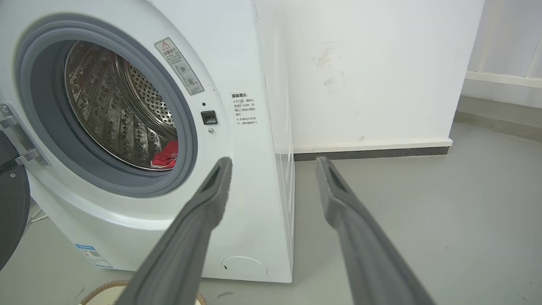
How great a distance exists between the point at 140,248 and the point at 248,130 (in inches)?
18.26

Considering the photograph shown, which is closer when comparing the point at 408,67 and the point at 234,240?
the point at 234,240

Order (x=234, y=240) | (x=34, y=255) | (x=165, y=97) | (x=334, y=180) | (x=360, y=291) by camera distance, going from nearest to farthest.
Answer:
(x=360, y=291) → (x=334, y=180) → (x=165, y=97) → (x=234, y=240) → (x=34, y=255)

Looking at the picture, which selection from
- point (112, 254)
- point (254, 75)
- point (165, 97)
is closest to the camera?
point (254, 75)

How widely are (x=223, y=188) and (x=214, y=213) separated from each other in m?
0.012

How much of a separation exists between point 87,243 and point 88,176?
0.822ft

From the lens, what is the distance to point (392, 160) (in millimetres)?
949

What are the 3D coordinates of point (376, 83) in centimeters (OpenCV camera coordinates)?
(40.5, -26.6, 81.8)

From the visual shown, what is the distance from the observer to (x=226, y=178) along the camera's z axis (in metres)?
0.100

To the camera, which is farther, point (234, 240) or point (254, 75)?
point (234, 240)

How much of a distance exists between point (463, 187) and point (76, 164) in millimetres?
1158

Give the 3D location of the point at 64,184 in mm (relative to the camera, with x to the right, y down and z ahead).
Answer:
(-473, 75, 470)

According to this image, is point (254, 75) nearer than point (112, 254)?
Yes

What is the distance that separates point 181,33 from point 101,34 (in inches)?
5.10

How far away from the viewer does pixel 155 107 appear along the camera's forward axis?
0.772m

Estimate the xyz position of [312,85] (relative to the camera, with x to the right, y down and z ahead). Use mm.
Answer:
(167, -269, 853)

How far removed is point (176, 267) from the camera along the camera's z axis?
0.199 feet

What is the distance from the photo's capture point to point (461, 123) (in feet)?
3.692

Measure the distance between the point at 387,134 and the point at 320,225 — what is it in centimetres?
50.9

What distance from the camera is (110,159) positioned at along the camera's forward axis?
1.674 feet

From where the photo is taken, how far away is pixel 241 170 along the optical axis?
1.181 feet

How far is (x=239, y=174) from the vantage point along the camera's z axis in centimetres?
36.5

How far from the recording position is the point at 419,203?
2.400ft
